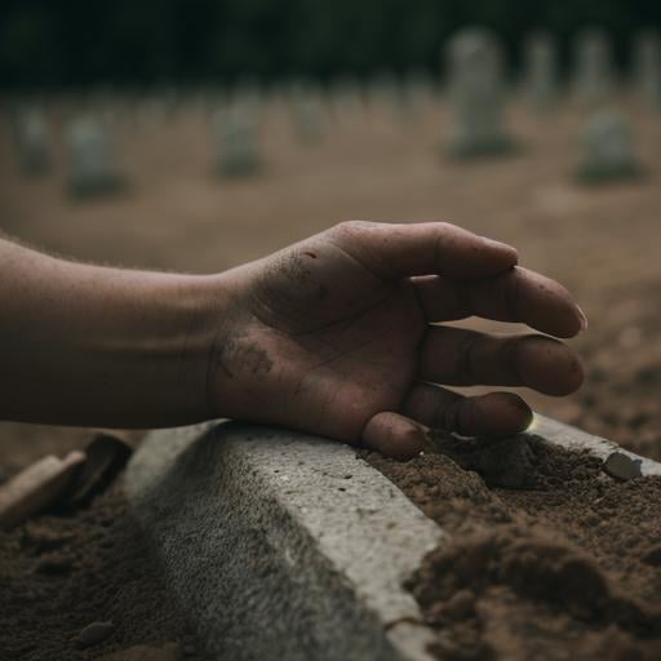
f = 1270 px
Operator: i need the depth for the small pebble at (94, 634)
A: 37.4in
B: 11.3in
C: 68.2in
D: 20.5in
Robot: D: 20.5in
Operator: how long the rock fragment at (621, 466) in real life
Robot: 0.7in
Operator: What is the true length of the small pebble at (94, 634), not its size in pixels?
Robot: 0.7in
